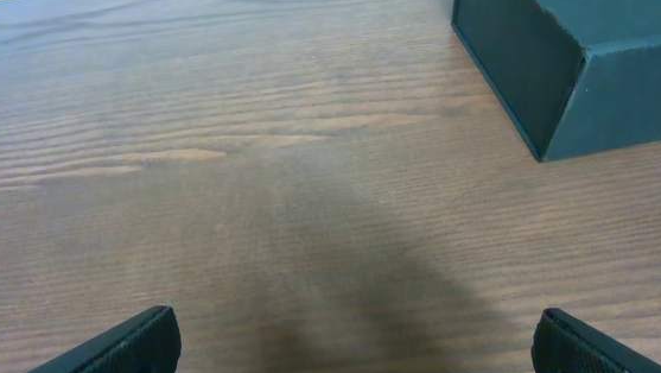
Give the depth of the surface at (195, 271) relative to the camera. Measure in cm. No need to be exact. Tell me briefly.

That's 23 cm.

please estimate depth for the surface at (533, 136)
Measure in cm. No need to be exact. Tell me briefly.

I'd say 25 cm.

Quick one: depth of the surface at (88, 55)? Measure in cm. No need to be exact. Tell me briefly.

Approximately 40 cm.

I want to know how far the surface at (514, 138) is from the camera. Measure in cm. No need to be exact. Tell me briefly.

That's 27 cm.

depth from camera for the surface at (124, 127)
Measure in cm. No need to be exact. Tell me briefly.

It's roughly 32 cm from the lens.

Distance to the surface at (357, 126) exceeds distance to the surface at (605, 202) by how much? Measure in cm. No need to be exact. Tell me briefly.

6 cm more distance.

Could you work out the distance between the surface at (124, 127) and the surface at (605, 202)? Measure in cm. No need to be exact. Tell me briefly.

I get 35 cm.

